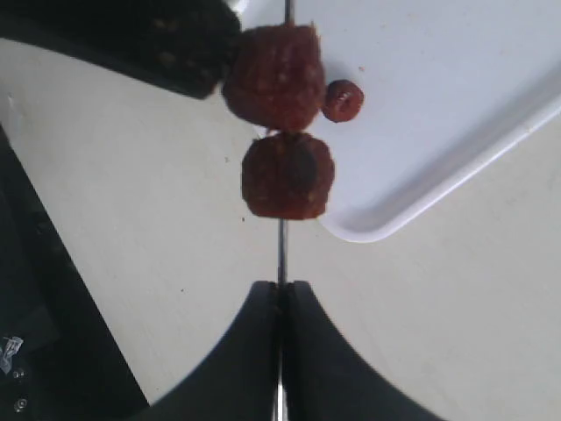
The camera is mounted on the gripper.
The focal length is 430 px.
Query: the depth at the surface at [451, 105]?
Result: 234mm.
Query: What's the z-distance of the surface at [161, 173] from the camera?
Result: 345mm.
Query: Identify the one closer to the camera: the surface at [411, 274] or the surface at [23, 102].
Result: The surface at [411, 274].
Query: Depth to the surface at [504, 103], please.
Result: 222mm.
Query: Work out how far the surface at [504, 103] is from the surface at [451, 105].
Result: 25mm.
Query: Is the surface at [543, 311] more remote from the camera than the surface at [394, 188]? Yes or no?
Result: No.
